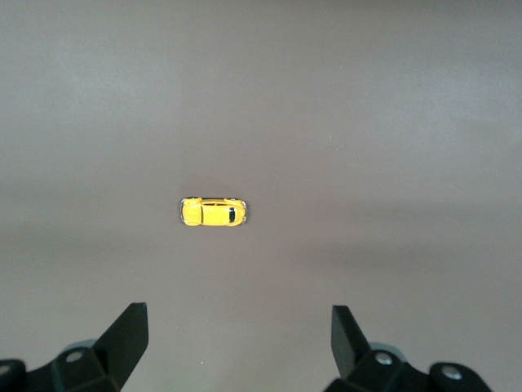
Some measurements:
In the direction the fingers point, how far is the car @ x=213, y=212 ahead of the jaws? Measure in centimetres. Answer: 34.8 centimetres.
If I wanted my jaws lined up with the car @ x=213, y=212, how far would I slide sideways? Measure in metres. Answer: For the car @ x=213, y=212: 0.066 metres to the left.
